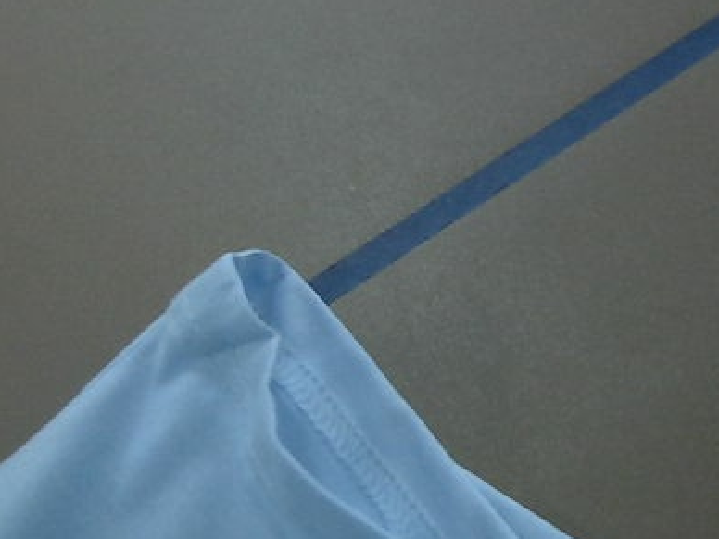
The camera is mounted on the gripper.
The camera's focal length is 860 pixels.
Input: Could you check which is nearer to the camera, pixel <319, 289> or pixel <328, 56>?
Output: pixel <319, 289>
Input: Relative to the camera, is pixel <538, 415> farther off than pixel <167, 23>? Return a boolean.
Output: false
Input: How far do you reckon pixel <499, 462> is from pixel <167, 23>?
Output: 20.1 cm
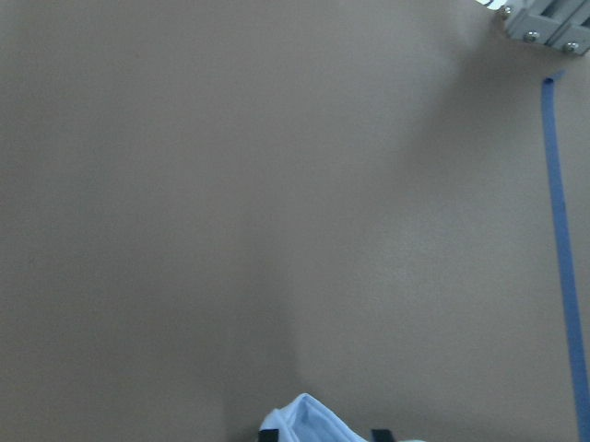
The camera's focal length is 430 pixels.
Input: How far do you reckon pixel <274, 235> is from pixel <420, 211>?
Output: 9.1 cm
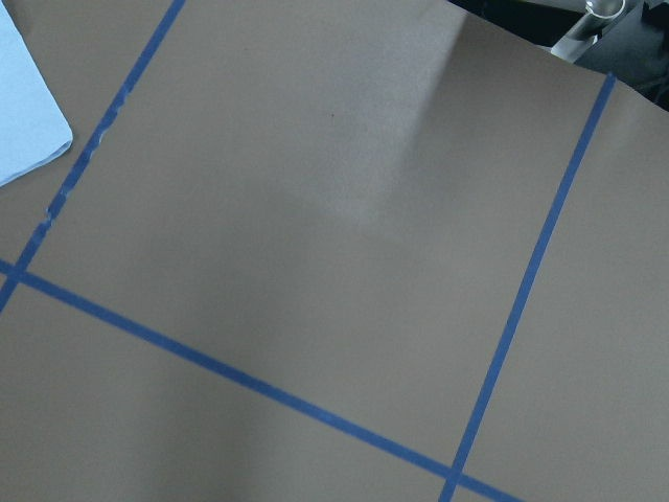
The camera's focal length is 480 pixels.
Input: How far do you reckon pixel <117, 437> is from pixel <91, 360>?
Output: 6.6 cm
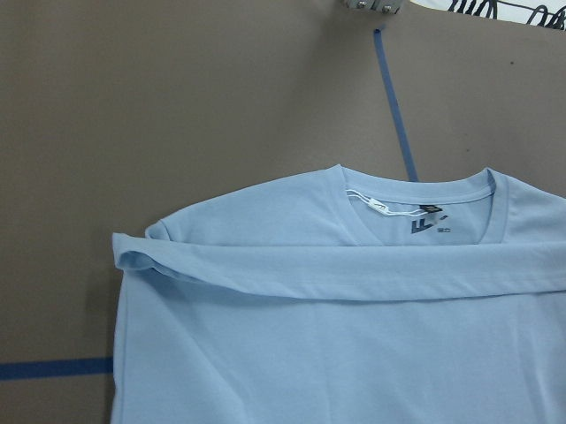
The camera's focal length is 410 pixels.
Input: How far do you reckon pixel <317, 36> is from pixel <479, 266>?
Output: 30.2 cm
